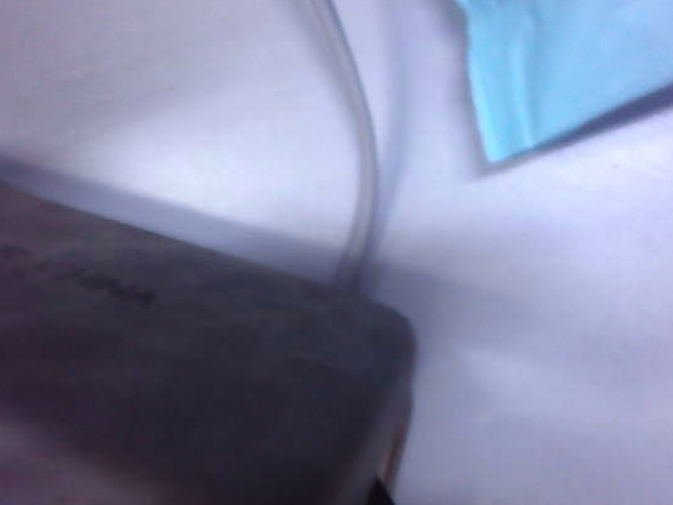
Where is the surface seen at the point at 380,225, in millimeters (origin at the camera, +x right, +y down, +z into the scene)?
(10, -6, 131)

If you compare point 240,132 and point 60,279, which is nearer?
point 60,279

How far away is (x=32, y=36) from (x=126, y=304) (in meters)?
0.108

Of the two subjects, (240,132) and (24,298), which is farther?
(240,132)

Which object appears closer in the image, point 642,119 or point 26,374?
point 26,374

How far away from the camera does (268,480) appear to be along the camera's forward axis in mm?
57

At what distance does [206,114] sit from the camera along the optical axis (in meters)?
0.142

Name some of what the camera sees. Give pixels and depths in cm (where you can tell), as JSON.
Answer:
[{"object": "white cable", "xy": [366, 175]}, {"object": "blurred grey case", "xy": [160, 375], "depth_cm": 7.1}]

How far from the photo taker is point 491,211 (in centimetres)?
12.4

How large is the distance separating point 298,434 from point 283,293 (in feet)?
0.137

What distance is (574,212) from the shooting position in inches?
4.70

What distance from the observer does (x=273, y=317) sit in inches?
3.63

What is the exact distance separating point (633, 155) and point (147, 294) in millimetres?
98

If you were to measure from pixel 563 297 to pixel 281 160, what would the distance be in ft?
0.234

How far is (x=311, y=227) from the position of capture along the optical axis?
0.136 m

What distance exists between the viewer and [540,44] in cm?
9.4

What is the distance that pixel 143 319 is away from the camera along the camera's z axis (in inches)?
3.29

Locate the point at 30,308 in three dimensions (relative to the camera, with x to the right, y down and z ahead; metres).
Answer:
(-0.043, 0.008, 0.081)
